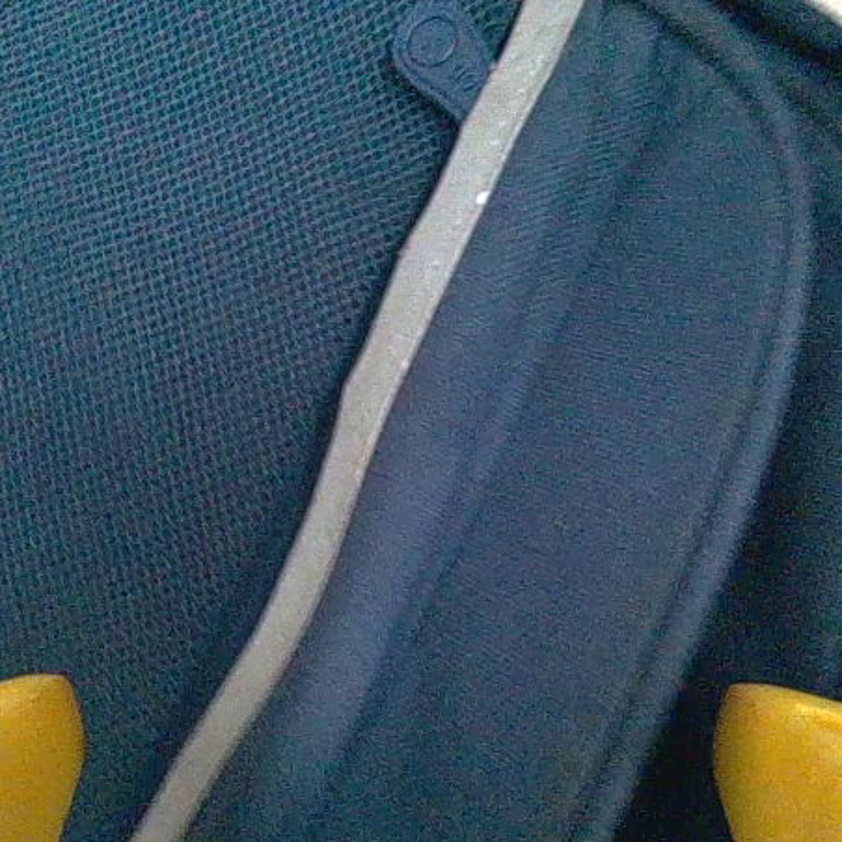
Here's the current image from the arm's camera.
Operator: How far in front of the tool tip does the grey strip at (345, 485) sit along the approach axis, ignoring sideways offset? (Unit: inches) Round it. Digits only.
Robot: 1
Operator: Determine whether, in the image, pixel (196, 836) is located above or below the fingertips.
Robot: Below
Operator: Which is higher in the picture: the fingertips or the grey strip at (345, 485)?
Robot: The grey strip at (345, 485)
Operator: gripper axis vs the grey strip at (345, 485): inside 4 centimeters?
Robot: Yes
